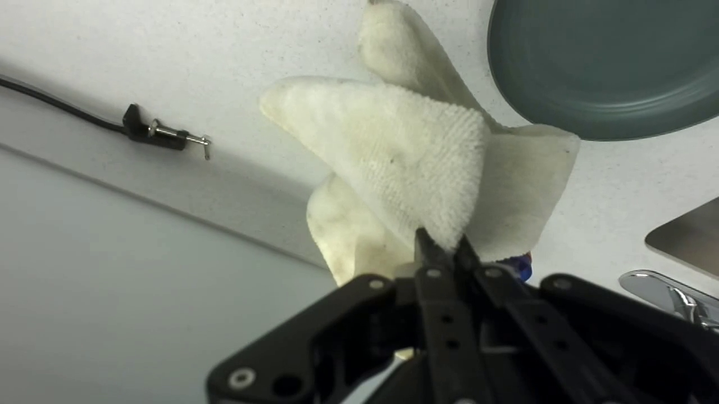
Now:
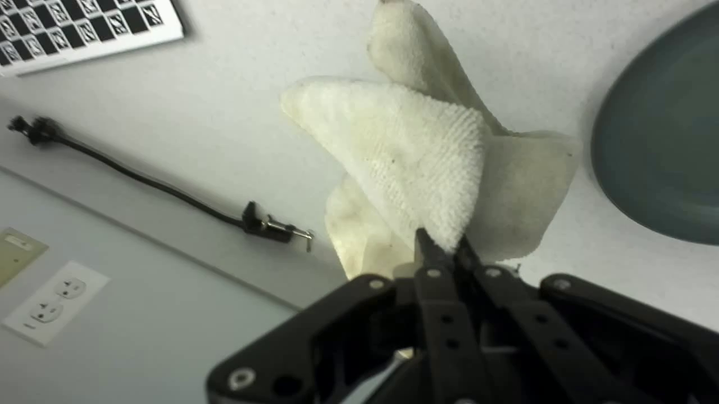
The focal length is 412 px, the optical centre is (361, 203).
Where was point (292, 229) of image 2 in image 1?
[185, 135]
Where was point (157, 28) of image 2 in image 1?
out of view
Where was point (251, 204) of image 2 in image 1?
[134, 107]
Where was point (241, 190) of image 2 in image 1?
[120, 92]
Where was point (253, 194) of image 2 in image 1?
[136, 98]
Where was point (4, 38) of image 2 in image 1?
out of view
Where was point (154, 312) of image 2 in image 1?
[25, 231]
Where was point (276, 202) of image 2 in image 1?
[161, 104]
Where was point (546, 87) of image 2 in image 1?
out of view
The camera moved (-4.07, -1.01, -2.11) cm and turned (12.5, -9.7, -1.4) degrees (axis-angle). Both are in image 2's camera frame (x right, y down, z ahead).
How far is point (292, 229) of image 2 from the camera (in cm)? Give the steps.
Match in image 1: (185, 135)
Lens distortion: small
Without the rotation = (185, 135) rotated by (-12.5, 9.7, 1.4) degrees = (265, 224)
Parallax in x = 265 − 292 = -27 px
Pixels from centre = 265 − 361 = -96 px
Depth = (focal length × move right − pixels from centre × move ahead) ÷ parallax = (412 × (-4.07) − (-96) × (-2.11)) ÷ (-27) = (-1676.84 − 202.56) ÷ (-27) = -1879.4 ÷ (-27) = 69.6 cm
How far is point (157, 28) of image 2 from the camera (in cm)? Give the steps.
Match in image 1: out of view, so can't triangulate
Estimated depth ≈ 51.6 cm
